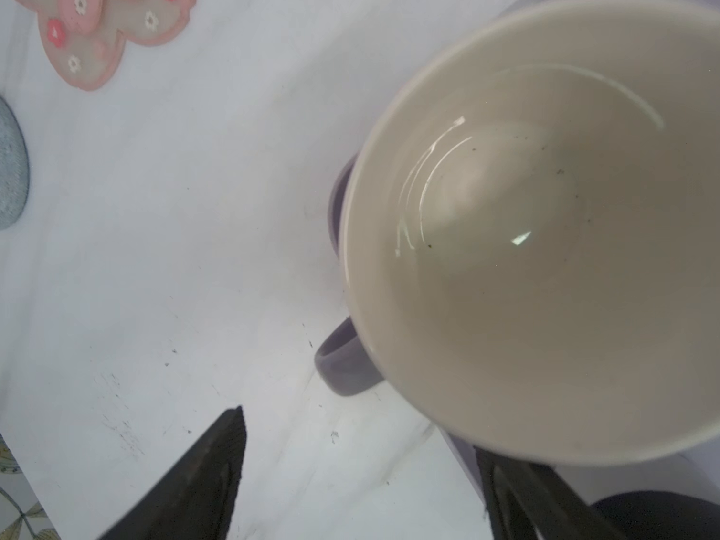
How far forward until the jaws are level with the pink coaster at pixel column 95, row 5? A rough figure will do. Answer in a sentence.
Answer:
Depth-wise, along the approach, the pink coaster at pixel column 95, row 5 lies in front of the fingers by 16cm.
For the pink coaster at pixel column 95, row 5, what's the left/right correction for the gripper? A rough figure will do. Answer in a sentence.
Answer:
Taken left-right from the claw, the pink coaster at pixel column 95, row 5 is located 15cm to the left.
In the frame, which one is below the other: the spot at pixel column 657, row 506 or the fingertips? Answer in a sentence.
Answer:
The spot at pixel column 657, row 506 appears below the fingertips in the frame.
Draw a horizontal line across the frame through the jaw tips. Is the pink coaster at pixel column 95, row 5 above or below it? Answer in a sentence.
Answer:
The pink coaster at pixel column 95, row 5 appears above the jaw tips in the frame.
